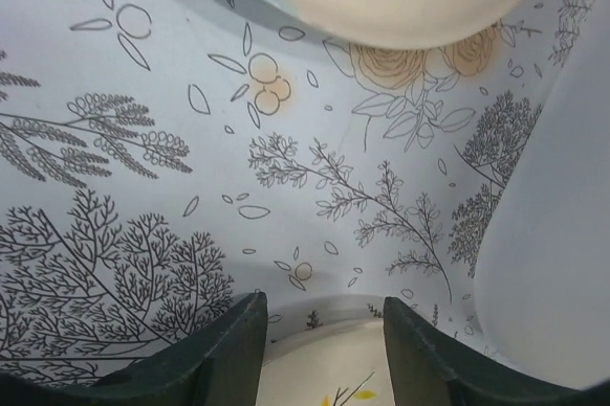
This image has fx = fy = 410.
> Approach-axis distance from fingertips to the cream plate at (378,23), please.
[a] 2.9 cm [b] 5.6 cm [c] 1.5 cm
b
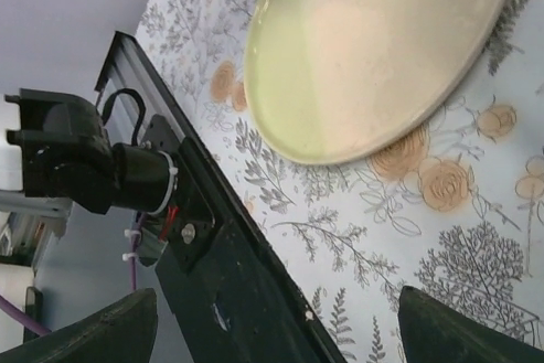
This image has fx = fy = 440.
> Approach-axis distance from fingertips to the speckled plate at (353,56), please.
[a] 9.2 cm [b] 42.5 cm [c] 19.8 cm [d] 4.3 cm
c
